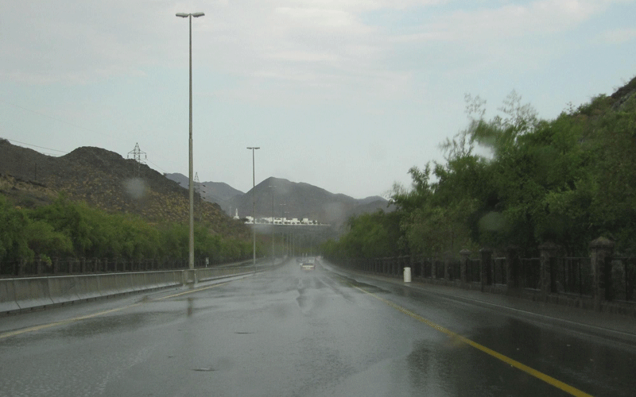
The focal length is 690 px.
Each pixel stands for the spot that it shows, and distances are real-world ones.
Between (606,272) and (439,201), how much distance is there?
3632cm

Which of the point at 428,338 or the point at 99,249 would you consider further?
the point at 99,249

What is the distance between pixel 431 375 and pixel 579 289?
12570 mm

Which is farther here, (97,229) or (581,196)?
(97,229)

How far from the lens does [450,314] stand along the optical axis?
725 inches

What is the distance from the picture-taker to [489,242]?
29.2 m

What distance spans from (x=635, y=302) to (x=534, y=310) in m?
2.71

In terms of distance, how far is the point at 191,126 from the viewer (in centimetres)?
4069

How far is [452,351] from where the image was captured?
1103cm

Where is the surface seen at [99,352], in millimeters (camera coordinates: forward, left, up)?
(10625, 3382, -2384)

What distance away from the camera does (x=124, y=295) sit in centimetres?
2656

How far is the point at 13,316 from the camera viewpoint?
16594 millimetres

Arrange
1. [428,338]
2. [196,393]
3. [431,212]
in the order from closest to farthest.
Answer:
[196,393] → [428,338] → [431,212]

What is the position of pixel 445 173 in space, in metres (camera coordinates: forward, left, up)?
(43.16, -8.03, 1.58)

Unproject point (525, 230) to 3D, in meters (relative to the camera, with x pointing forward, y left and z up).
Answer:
(27.31, -8.25, -1.28)

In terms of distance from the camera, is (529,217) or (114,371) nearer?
(114,371)

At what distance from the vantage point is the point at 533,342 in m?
12.4

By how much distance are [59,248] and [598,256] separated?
59.4m

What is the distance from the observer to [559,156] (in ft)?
85.0

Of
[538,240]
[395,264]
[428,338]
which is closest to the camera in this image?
[428,338]

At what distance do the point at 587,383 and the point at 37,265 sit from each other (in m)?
55.0

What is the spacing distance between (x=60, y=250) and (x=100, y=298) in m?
49.3

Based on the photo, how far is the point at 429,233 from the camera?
5091 cm
